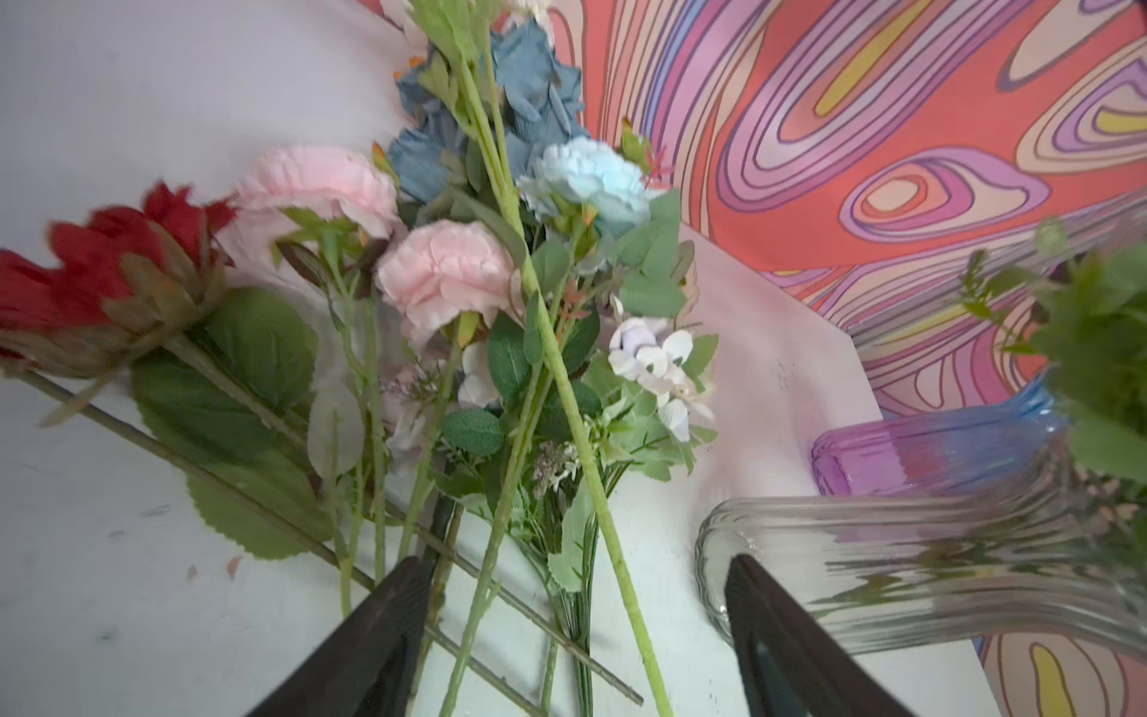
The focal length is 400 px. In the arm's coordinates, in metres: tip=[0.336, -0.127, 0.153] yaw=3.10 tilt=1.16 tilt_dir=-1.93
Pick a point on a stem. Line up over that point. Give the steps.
Stem: at (424, 484)
Spot straight below the gripper: (397, 614)
Gap right in the picture ≈ -0.012 m, ignoring height (the point only appears right of the landing spot because of the viewpoint)
Gap up in the picture ≈ 0.044 m
Picture right, in the arm's axes = (cos(yaw), sin(yaw)) = (cos(3.10), sin(3.10)) = (-0.999, 0.042)
Picture up, in the arm's axes = (-sin(yaw), cos(yaw)) = (-0.042, -0.999)
Move = gap right · picture right + gap up · picture up = -0.012 · (-0.999, 0.042) + 0.044 · (-0.042, -0.999) = (0.010, -0.044) m
Target = tip + move = (0.336, -0.127) + (0.010, -0.044) = (0.346, -0.171) m
Distance to move = √(0.010² + (-0.044)²) = 0.045 m
Lined up already (within 0.02 m)? 0.045 ≥ 0.02, so no
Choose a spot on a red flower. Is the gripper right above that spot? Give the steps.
Red flower: at (117, 237)
Spot straight below the gripper: (397, 614)
Gap right in the picture ≈ -0.130 m
Gap up in the picture ≈ 0.093 m
Picture right, in the arm's axes = (cos(yaw), sin(yaw)) = (cos(3.10), sin(3.10)) = (-0.999, 0.042)
Picture up, in the arm's axes = (-sin(yaw), cos(yaw)) = (-0.042, -0.999)
Move = gap right · picture right + gap up · picture up = -0.130 · (-0.999, 0.042) + 0.093 · (-0.042, -0.999) = (0.126, -0.098) m
Target = tip + move = (0.336, -0.127) + (0.126, -0.098) = (0.462, -0.225) m
Distance to move = √(0.126² + (-0.098)²) = 0.160 m
Lined up (within 0.02 m)? 0.160 ≥ 0.02, so no
